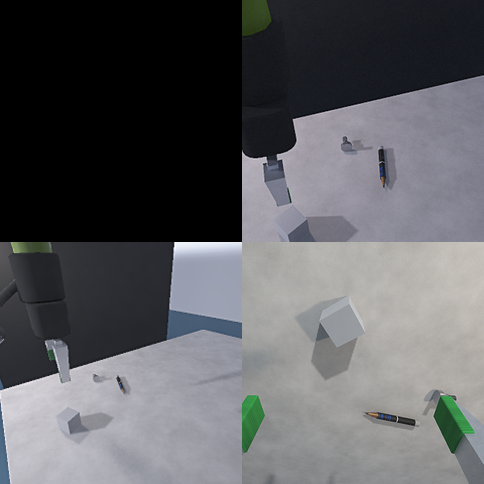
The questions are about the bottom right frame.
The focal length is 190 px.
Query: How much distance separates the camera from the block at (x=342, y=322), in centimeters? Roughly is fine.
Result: 21 cm.
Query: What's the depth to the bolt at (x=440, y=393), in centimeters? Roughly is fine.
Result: 31 cm.
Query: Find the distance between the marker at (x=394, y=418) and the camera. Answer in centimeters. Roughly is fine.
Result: 34 cm.
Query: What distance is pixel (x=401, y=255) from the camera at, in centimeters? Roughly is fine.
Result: 21 cm.
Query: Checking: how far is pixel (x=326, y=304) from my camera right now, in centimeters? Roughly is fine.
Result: 23 cm.
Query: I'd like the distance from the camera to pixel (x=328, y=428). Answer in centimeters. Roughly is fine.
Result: 36 cm.
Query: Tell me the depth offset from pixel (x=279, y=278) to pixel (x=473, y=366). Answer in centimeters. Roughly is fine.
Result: 9 cm.
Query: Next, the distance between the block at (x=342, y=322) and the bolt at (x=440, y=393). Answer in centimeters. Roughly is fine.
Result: 20 cm.
